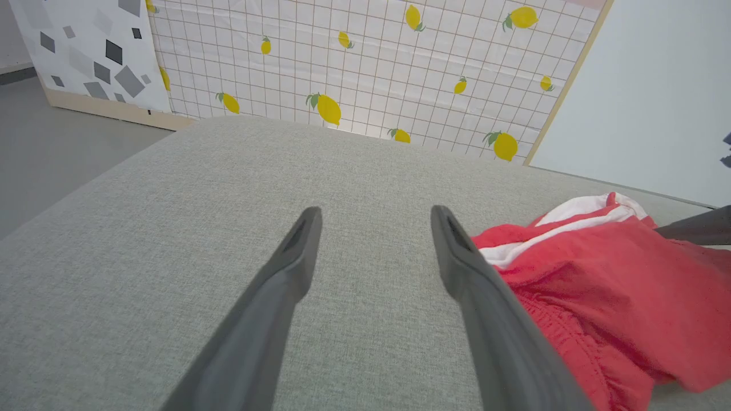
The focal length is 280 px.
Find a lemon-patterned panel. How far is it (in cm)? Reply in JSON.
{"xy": [372, 63], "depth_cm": 80.7}
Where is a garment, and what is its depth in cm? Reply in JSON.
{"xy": [599, 274], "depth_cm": 15.5}
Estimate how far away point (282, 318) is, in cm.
7.0
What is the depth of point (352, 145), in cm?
37.9
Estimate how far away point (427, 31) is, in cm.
74.2
